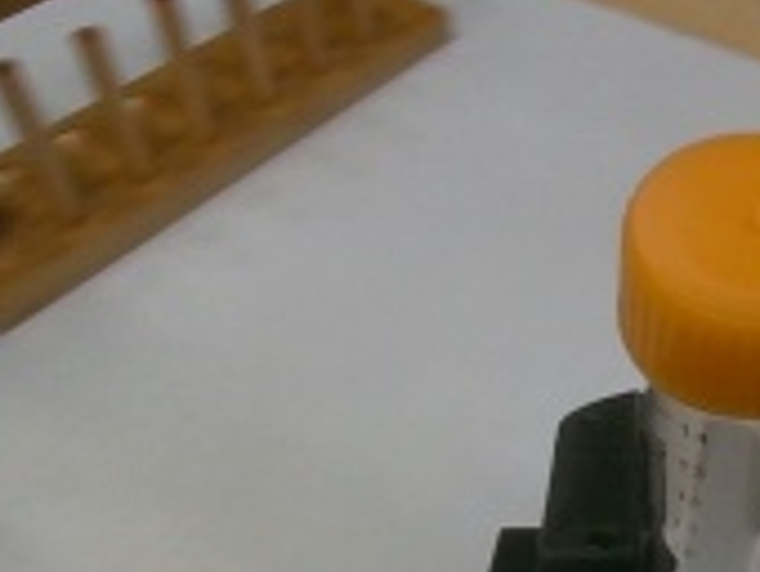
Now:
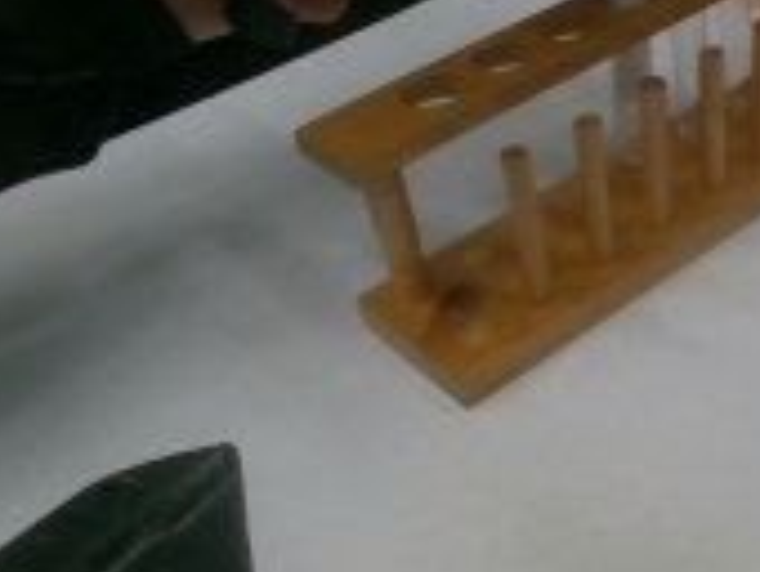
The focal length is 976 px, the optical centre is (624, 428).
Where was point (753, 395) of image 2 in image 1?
[296, 300]
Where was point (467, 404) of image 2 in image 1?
[1, 329]
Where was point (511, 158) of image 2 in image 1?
[2, 74]
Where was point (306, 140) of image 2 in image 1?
out of view
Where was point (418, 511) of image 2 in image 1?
out of view
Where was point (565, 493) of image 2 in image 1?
[102, 408]
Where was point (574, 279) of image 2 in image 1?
[112, 196]
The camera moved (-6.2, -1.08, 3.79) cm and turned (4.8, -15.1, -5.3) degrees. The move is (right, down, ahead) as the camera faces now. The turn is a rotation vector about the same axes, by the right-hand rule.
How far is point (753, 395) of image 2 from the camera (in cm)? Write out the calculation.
In image 1: (296, 300)
Lens distortion: small
Corrected for the turn = (296, 300) rotated by (-4.8, 15.1, 5.3) degrees = (575, 371)
Disparity in x = 575 - 753 = -178 px
Pixels from centre = 575 - 624 = -49 px
Depth = (focal length * move right - pixels from centre * move ahead) / disparity = (976 * (-6.2) - (-49) * 3.79) / (-178) = (-6051.2 - (-185.71)) / (-178) = -5865.49 / (-178) = 33.0 cm
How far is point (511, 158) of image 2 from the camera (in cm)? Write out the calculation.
In image 1: (2, 74)
Lens distortion: small
Corrected for the turn = (2, 74) rotated by (-4.8, 15.1, 5.3) degrees = (354, 161)
Disparity in x = 354 - 511 = -157 px
Pixels from centre = 354 - 624 = -270 px
Depth = (focal length * move right - pixels from centre * move ahead) / disparity = (976 * (-6.2) - (-270) * 3.79) / (-157) = (-6051.2 - (-1023.3)) / (-157) = -5027.9 / (-157) = 32.0 cm
